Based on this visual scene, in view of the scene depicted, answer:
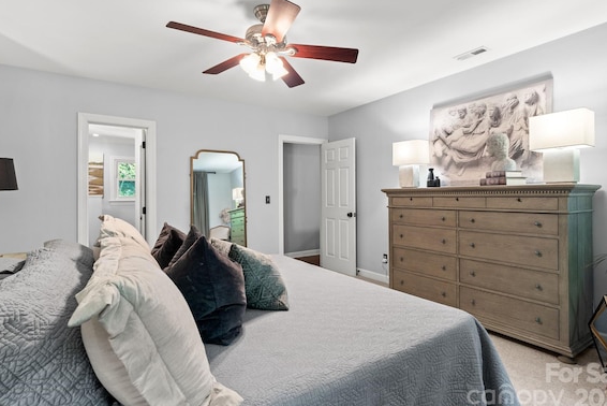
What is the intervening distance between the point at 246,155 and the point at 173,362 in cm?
391

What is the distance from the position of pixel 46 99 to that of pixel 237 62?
237 cm

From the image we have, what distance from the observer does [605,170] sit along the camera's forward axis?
2.41 meters

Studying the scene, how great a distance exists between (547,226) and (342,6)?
6.97 ft

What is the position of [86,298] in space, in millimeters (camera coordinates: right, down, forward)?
(-463, 202, 711)

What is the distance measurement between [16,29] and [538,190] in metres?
4.11

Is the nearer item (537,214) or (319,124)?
(537,214)

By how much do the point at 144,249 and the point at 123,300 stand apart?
0.79 meters

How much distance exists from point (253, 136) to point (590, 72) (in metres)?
3.66

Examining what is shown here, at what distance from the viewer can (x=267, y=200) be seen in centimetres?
472

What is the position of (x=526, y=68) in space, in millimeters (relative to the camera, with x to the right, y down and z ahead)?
(2005, -1214, 2833)

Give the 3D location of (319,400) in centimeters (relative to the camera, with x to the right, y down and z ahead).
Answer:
(5, 56, 94)

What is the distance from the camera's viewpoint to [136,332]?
2.51 ft

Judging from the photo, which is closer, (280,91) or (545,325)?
(545,325)

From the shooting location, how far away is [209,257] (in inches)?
51.0

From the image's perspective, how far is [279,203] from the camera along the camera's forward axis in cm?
480

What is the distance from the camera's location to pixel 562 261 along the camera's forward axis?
2223mm

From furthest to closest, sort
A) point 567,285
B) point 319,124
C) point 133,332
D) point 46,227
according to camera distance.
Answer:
point 319,124 → point 46,227 → point 567,285 → point 133,332

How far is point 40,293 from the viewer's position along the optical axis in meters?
0.89

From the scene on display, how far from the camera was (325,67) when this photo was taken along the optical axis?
3.20 meters

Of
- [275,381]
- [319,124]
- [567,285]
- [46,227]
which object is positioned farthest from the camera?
[319,124]

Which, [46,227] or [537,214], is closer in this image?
[537,214]

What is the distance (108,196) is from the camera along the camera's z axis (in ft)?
19.2
